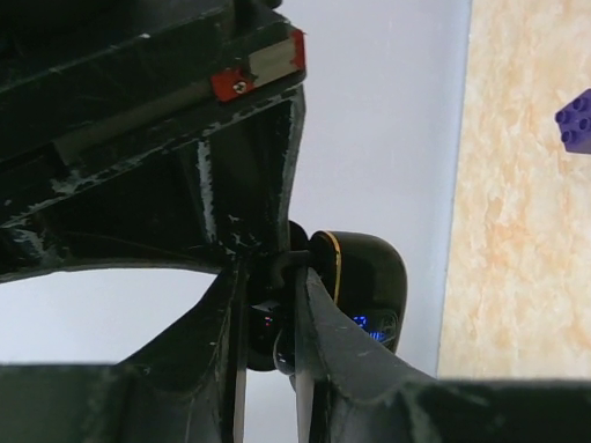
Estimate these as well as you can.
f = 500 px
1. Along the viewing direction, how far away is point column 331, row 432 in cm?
6.7 cm
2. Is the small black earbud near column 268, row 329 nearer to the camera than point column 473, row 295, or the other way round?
The small black earbud near column 268, row 329
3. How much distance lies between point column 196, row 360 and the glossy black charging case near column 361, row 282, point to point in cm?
7.6 cm
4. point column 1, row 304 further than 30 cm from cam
Yes
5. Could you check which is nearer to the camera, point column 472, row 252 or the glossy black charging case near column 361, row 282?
The glossy black charging case near column 361, row 282
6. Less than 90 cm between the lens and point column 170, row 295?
Yes
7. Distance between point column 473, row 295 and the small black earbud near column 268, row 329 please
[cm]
48.8 cm
